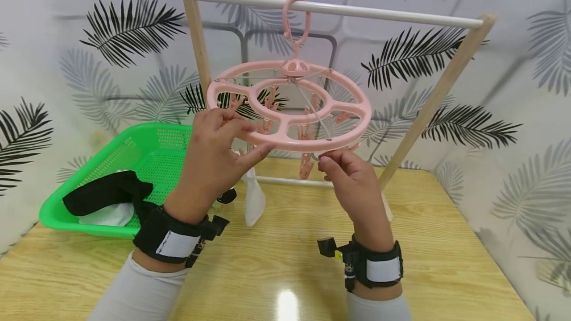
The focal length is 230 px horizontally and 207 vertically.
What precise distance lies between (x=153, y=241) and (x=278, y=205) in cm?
34.7

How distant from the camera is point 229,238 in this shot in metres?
0.502

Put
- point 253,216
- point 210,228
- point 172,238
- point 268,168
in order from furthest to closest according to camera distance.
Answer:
point 268,168 > point 253,216 > point 210,228 > point 172,238

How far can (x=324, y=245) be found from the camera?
35.6cm

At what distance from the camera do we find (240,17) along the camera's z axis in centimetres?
45.0

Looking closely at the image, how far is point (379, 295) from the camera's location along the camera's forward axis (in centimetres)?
30.9

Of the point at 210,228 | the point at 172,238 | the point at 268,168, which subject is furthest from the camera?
the point at 268,168

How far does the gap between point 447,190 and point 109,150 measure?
0.917 m

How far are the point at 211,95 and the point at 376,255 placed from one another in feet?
1.205

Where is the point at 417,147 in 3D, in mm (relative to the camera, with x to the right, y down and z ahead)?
(404, -47, 700)

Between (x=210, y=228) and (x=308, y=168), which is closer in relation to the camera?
(x=210, y=228)

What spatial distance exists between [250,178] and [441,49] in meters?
0.477

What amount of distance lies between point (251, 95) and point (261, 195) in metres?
0.216

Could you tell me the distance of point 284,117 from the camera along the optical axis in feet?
1.207

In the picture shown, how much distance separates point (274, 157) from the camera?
2.393ft

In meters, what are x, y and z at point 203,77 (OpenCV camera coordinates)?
(-0.142, -0.162, 0.404)

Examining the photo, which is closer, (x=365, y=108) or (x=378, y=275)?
(x=378, y=275)

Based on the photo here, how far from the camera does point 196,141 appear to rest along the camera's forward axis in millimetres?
280

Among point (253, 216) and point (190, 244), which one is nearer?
point (190, 244)

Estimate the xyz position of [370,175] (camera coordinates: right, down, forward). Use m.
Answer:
(0.117, 0.022, 0.315)

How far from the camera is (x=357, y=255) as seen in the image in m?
0.316

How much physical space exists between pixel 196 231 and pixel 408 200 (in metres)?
0.573

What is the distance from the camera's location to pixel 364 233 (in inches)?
12.21
